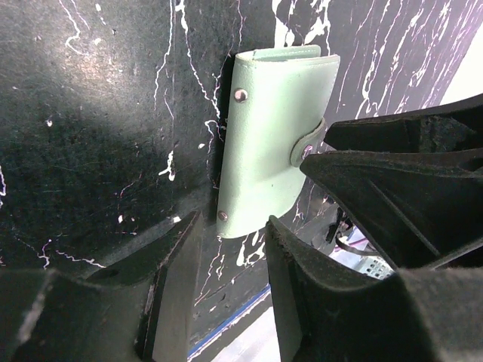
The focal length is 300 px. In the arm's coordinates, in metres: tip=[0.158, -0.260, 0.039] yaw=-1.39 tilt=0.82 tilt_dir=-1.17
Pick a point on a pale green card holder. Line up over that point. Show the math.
Pale green card holder: pixel (282, 86)
Spot straight below the gripper: (199, 196)
Error right in the image ≈ 0.039 m
Error up in the image ≈ 0.057 m
Image right, in the arm's axes = (cos(yaw), sin(yaw)) = (cos(-1.39), sin(-1.39)) = (0.180, -0.984)
Image up, in the arm's axes = (-sin(yaw), cos(yaw)) = (0.984, 0.180)
Move = error right · image right + error up · image up = 0.039 · (0.180, -0.984) + 0.057 · (0.984, 0.180) = (0.063, -0.028) m
Goal = tip + move = (0.158, -0.260) + (0.063, -0.028) = (0.221, -0.288) m
Length of the move = √(0.063² + (-0.028)²) = 0.069 m
Lined up before the move (within 0.02 m)? 0.069 ≥ 0.02, so no
